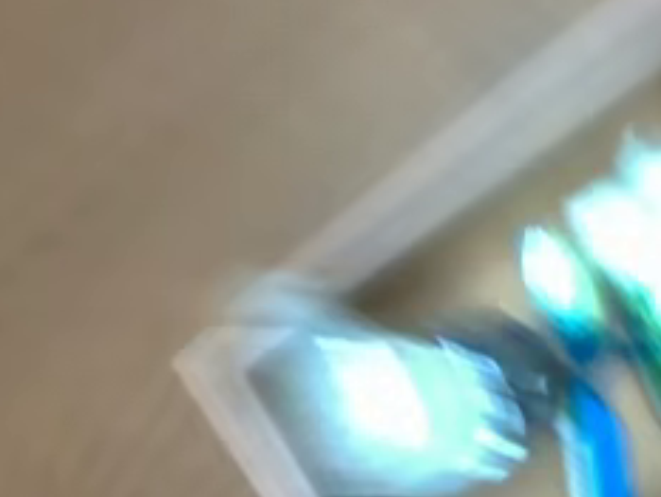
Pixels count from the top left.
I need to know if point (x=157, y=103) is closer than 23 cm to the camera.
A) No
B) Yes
A)

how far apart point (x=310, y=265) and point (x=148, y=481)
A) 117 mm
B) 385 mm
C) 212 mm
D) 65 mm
A)

